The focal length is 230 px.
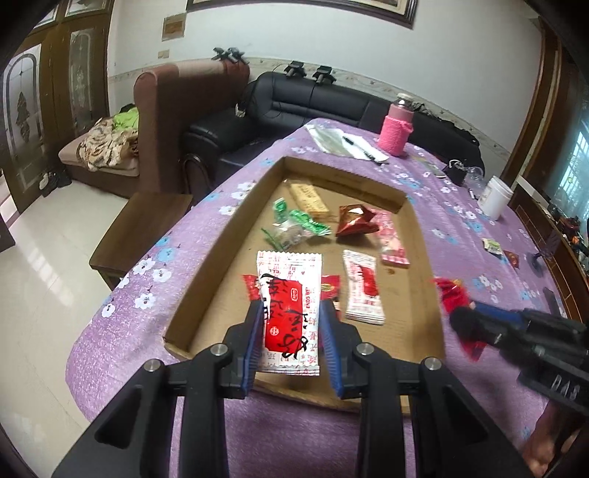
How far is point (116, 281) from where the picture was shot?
52.8 centimetres

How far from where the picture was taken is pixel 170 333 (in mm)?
124

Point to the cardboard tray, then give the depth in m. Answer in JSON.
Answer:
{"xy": [228, 235], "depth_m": 0.199}

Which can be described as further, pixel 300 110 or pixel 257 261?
pixel 300 110

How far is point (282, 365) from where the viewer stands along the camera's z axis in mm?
107

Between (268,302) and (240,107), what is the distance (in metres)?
1.697

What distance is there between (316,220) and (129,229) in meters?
0.615

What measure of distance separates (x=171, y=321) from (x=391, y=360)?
12.7cm

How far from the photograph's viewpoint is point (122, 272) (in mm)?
477

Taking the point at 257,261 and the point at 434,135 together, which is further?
the point at 434,135

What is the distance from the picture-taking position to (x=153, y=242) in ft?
1.841

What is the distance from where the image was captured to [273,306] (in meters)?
0.119

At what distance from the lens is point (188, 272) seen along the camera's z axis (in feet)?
0.618

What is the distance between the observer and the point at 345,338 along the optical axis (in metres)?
0.087

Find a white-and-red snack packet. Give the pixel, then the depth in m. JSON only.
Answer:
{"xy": [288, 312], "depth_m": 0.118}

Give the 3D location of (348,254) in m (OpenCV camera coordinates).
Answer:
(0.058, 0.007, 0.231)

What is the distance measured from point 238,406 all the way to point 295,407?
0.040m

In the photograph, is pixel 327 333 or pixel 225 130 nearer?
pixel 327 333

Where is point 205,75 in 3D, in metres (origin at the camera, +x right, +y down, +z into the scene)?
(-0.518, -1.025, 0.984)
